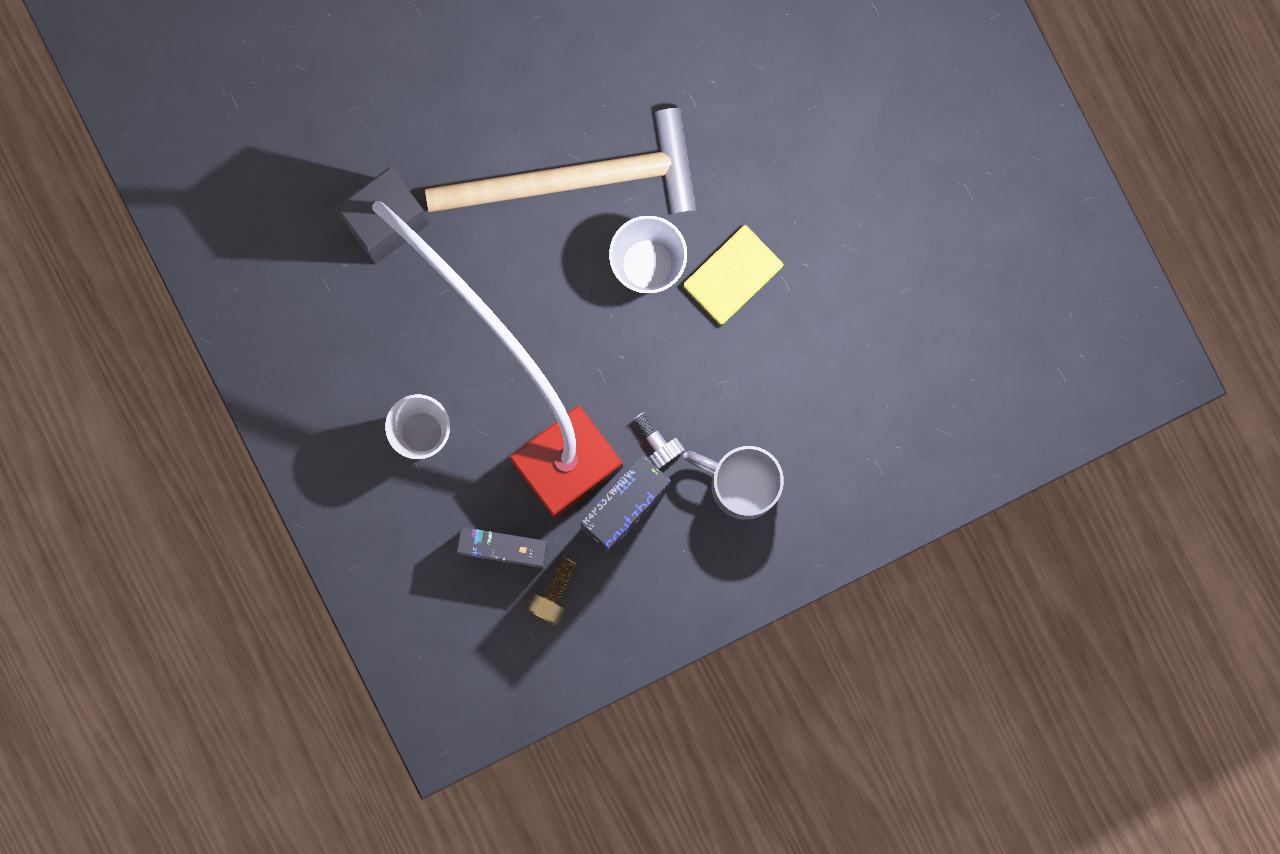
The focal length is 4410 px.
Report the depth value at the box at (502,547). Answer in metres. 4.58
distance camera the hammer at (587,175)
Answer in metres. 4.65
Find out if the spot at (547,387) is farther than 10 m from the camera no
